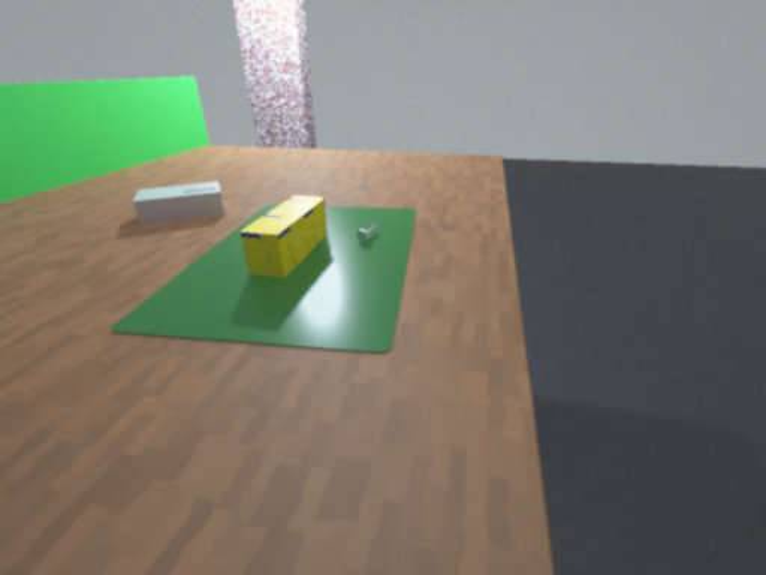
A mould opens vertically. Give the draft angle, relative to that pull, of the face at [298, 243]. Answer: Roughly 0°
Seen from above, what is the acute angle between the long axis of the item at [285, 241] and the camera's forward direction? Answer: Roughly 14°
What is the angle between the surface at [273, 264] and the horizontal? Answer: Roughly 90°
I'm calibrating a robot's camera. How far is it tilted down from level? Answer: Roughly 30°
